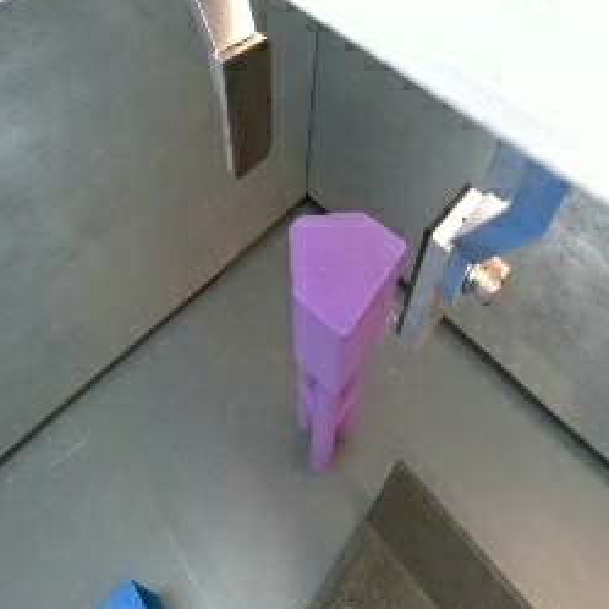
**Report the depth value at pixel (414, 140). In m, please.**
0.349 m

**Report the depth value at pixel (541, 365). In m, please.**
0.297 m

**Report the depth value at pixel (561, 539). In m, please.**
0.262 m

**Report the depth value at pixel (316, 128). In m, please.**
0.400 m

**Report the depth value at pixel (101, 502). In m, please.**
0.267 m

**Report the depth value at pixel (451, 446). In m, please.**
0.291 m

